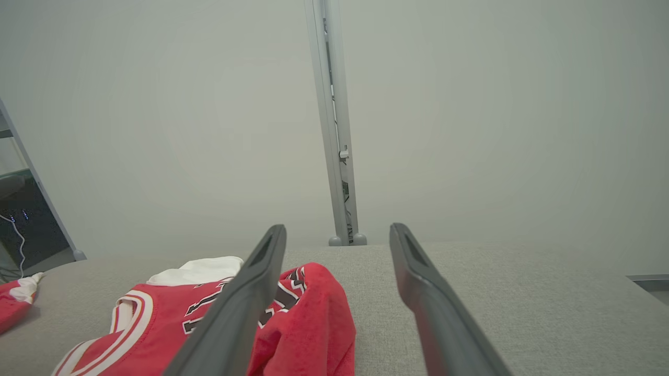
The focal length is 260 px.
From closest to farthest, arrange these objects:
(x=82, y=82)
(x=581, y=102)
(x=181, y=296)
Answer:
(x=181, y=296) → (x=581, y=102) → (x=82, y=82)

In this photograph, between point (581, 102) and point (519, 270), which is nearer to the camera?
point (519, 270)

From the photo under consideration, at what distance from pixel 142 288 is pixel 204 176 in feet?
1.528

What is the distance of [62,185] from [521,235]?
55.15 inches

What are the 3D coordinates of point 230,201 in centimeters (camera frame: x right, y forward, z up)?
(-30.3, 75.6, 2.0)

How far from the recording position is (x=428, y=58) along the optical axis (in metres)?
0.573

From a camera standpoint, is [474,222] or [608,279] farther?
[474,222]

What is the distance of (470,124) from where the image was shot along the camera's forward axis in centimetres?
60.9

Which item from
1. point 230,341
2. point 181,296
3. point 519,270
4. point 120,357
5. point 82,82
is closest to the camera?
point 230,341

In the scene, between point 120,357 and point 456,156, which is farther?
point 456,156

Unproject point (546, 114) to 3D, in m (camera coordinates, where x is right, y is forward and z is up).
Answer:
(0.487, 0.576, 0.216)

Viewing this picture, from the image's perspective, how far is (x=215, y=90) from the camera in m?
0.647

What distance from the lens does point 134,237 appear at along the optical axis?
84.9cm

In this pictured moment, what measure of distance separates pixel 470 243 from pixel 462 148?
295 millimetres

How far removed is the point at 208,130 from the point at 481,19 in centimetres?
69.2

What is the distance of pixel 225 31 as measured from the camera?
1.951 ft

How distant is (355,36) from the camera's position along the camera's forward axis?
57.8 centimetres

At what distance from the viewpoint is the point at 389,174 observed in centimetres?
68.3

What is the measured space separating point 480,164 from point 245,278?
69.6 cm

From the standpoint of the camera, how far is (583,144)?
0.585 meters

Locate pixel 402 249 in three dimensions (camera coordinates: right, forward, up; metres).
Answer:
(0.023, 0.088, -0.014)

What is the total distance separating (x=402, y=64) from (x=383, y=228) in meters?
0.417

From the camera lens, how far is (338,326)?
21.4 centimetres
